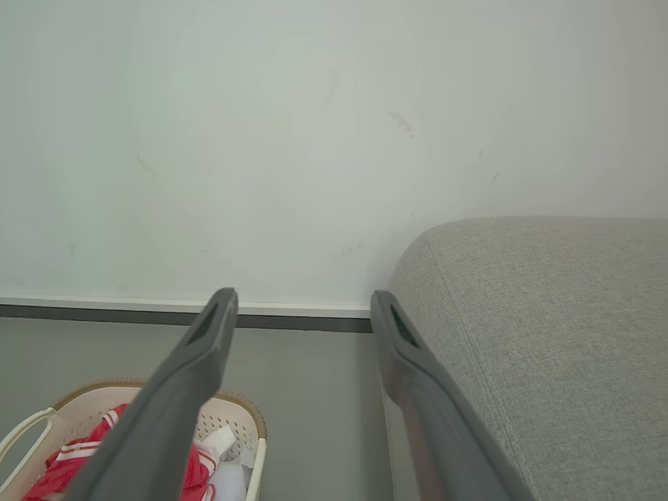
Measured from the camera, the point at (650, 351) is 234 mm away.
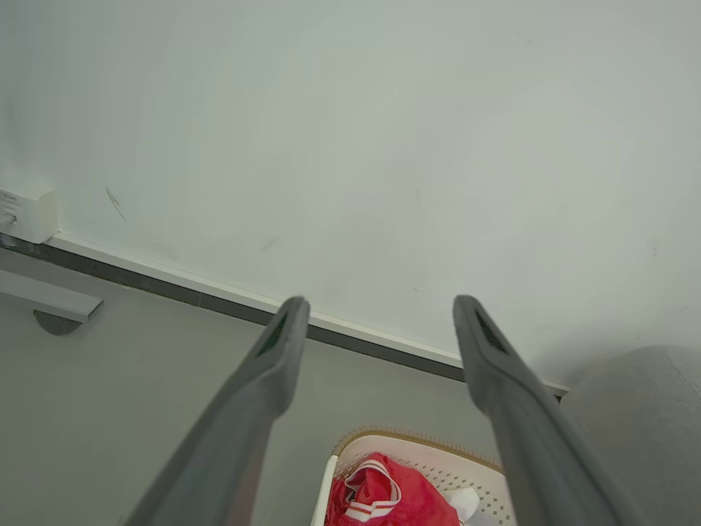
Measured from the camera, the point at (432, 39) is 461 mm away.
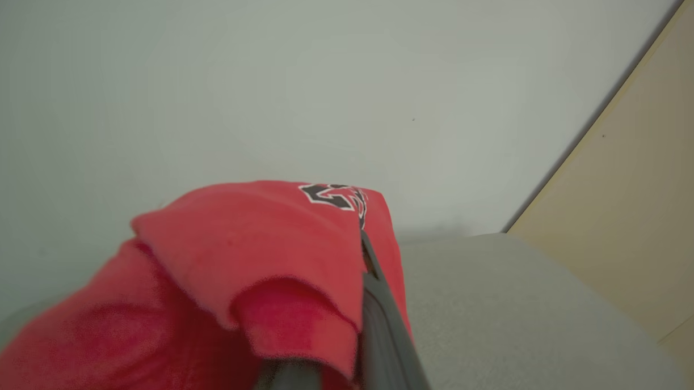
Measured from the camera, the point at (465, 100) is 500 mm away.
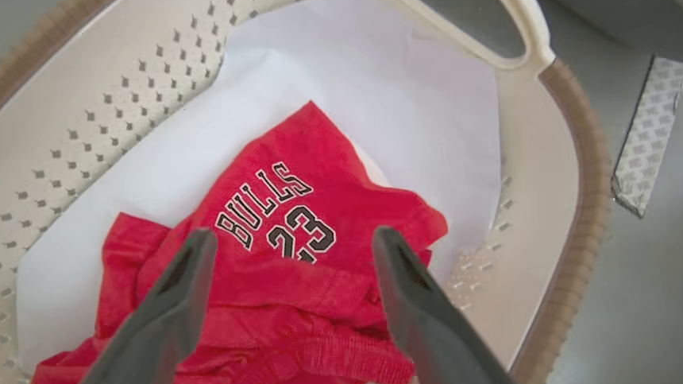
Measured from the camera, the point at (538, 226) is 198 mm away.
